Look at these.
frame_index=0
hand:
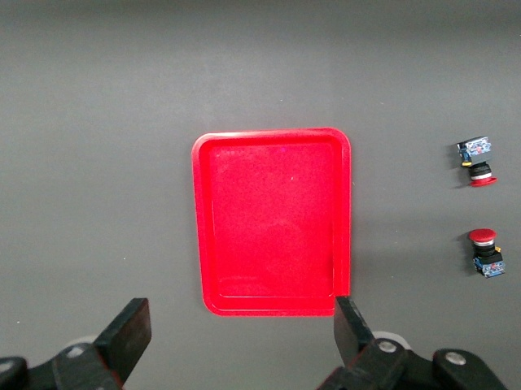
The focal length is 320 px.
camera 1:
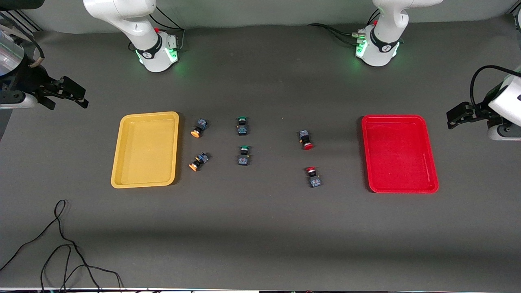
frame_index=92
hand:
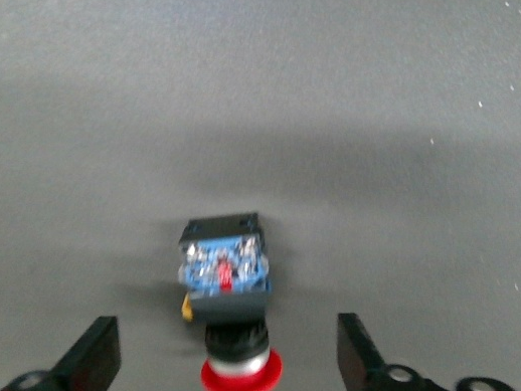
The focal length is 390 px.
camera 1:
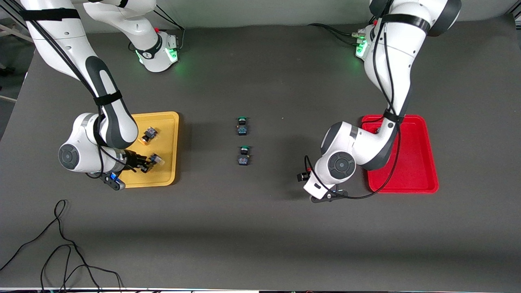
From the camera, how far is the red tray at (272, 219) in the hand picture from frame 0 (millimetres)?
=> 569 millimeters.
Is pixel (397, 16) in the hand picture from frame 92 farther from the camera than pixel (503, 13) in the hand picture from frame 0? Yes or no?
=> No.
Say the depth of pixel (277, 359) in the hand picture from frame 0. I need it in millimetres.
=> 615 millimeters.
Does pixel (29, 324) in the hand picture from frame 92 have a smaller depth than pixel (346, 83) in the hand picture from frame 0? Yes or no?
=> Yes.
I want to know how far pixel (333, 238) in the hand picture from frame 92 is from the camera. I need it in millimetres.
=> 183 millimeters.
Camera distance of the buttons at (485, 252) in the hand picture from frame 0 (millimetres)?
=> 528 millimeters.
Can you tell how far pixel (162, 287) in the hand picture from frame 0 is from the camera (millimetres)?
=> 609 millimeters.
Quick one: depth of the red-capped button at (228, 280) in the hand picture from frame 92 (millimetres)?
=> 158 millimeters.
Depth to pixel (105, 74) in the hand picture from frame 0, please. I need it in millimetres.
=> 550 millimeters.
